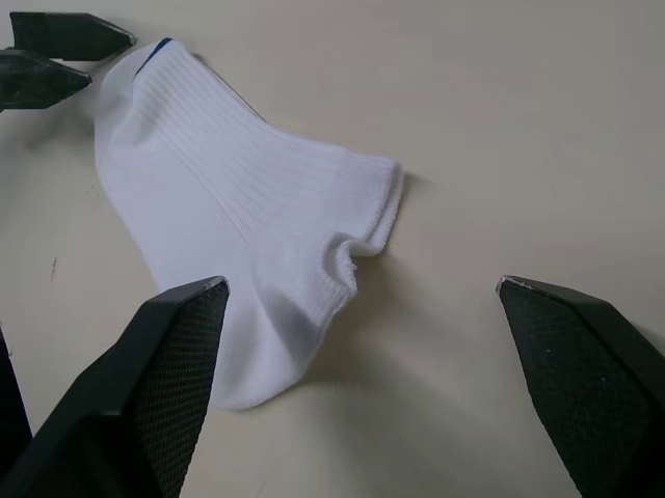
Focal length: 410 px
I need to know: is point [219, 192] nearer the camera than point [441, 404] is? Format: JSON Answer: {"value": false}
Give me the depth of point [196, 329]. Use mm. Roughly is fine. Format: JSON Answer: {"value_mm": 79}
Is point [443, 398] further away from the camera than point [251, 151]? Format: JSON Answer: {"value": false}
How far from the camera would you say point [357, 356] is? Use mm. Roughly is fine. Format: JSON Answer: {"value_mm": 114}
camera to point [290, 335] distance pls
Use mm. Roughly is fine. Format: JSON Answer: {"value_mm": 116}
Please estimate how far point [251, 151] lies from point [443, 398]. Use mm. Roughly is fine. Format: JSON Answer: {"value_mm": 117}
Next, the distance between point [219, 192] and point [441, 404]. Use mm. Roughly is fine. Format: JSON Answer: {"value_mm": 118}
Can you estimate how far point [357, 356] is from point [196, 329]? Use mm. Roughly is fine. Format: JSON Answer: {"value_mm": 51}
